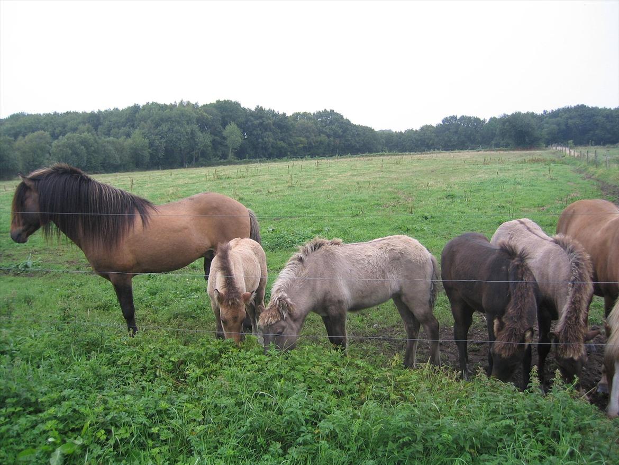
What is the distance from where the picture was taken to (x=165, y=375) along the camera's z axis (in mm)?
3896

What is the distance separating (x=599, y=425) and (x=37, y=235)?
14864mm

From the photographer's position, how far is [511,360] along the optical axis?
4141 mm

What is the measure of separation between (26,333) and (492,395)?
489 centimetres

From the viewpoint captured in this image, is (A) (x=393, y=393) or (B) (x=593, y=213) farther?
(B) (x=593, y=213)

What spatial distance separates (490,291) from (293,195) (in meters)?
13.0

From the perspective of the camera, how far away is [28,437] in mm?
2893

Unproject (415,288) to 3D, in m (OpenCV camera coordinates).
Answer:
(1.42, 0.76, 5.36)

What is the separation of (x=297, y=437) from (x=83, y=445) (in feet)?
5.20

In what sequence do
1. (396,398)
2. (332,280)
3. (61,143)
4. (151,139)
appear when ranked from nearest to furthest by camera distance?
1. (396,398)
2. (332,280)
3. (61,143)
4. (151,139)

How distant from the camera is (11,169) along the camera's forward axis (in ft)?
38.0

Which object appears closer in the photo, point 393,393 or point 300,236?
point 393,393

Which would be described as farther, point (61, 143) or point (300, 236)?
point (61, 143)

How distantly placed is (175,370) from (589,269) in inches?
187

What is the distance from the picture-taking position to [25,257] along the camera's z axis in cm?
1090

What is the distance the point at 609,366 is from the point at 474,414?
1700mm

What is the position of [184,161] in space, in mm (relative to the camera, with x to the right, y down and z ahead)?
(-10408, -5919, 33188)

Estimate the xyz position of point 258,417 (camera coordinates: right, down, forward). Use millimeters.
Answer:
(-411, 1501, 3248)

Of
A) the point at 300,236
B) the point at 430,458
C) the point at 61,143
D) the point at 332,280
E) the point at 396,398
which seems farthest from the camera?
the point at 61,143

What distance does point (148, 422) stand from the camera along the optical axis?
125 inches

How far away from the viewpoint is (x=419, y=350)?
19.1 ft

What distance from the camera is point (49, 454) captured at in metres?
2.85

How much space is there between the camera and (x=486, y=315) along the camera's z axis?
486 centimetres
